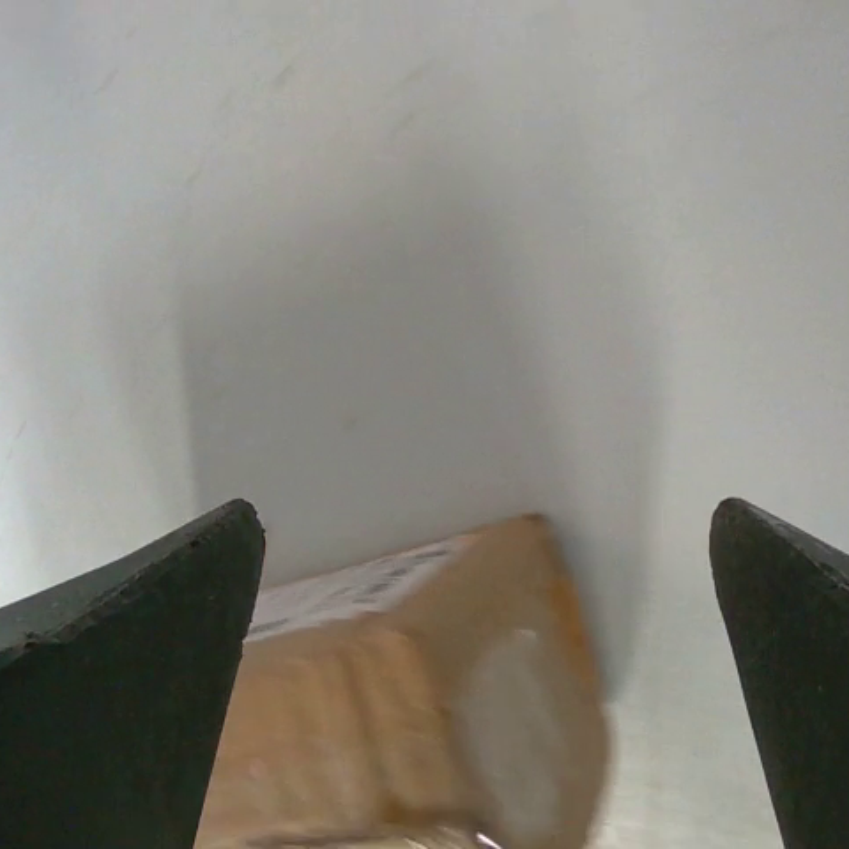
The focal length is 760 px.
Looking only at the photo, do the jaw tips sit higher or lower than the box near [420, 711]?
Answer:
Higher.
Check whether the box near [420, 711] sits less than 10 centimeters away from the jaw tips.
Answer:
Yes.
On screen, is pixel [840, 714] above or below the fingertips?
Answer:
Below.
